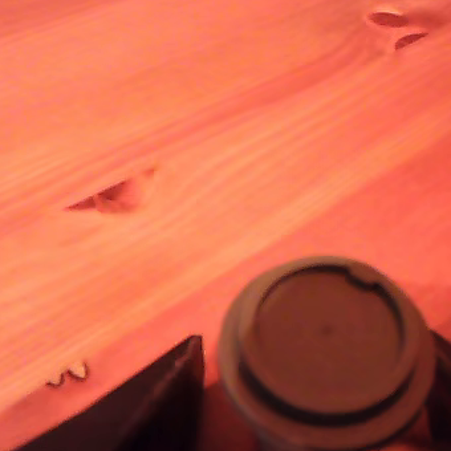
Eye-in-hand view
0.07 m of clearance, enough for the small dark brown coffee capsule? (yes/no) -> yes
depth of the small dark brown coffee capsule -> 0.101 m
